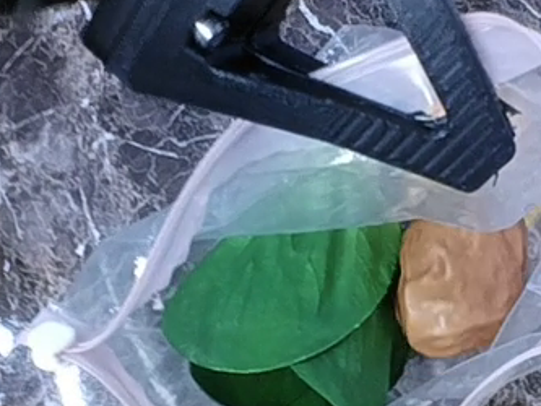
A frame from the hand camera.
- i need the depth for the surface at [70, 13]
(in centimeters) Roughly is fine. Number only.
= 47
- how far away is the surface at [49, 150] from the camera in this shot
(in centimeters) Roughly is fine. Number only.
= 41
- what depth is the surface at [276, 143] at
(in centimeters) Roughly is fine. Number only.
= 13
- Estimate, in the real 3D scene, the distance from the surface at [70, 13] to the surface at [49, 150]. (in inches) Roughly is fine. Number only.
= 6
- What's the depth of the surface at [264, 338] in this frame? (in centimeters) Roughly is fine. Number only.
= 21
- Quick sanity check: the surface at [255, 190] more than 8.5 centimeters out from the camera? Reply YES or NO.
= YES
